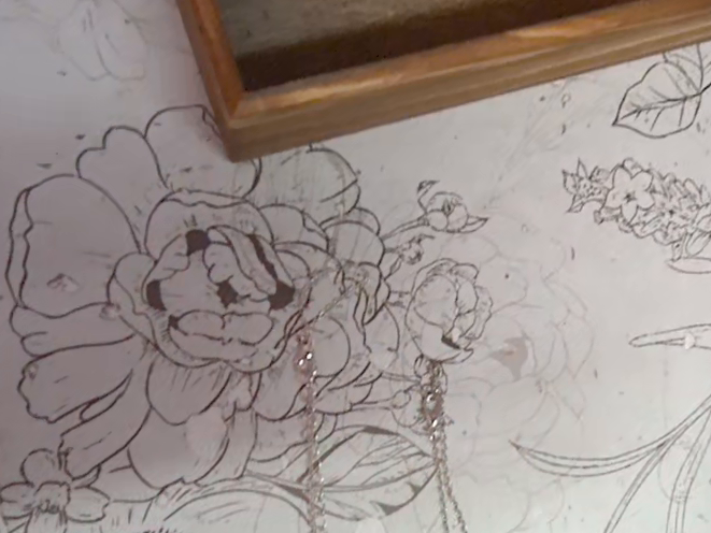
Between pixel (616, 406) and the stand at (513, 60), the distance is 114 mm.
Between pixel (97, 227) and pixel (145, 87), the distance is 42 mm.
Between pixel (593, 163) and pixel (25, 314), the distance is 184 mm.
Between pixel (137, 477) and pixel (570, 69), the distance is 183 mm.
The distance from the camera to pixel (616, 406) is 238 mm.
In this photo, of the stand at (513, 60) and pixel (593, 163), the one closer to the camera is the stand at (513, 60).
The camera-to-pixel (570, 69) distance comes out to 247 mm.
